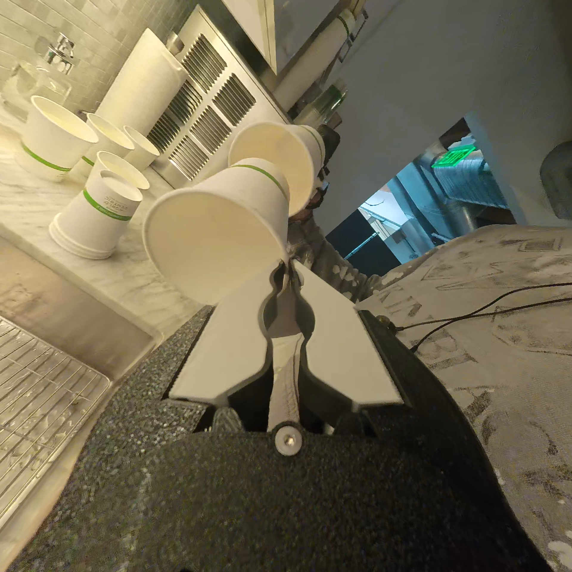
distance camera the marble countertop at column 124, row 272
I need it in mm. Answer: About 436 mm.
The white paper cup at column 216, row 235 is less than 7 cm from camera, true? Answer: No.
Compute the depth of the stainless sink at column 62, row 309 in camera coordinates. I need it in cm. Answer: About 39.3 cm.
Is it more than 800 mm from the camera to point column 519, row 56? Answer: Yes.
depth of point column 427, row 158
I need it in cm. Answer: About 301.7 cm.
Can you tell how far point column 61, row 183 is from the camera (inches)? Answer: About 18.1 in.
